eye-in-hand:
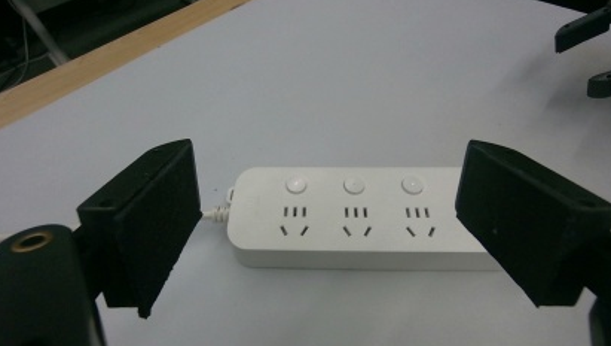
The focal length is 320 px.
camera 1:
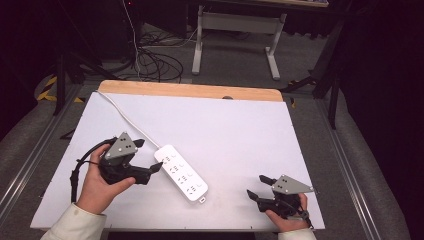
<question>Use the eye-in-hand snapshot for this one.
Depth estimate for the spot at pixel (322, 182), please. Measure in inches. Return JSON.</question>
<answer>{"answer_in": 9}</answer>
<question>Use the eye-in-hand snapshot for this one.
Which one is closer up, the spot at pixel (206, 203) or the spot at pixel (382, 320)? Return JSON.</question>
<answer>{"answer": "spot at pixel (382, 320)"}</answer>
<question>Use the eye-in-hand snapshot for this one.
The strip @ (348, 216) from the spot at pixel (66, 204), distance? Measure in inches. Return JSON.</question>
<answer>{"answer_in": 9}</answer>
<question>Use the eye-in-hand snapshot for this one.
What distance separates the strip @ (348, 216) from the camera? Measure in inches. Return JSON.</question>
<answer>{"answer_in": 9}</answer>
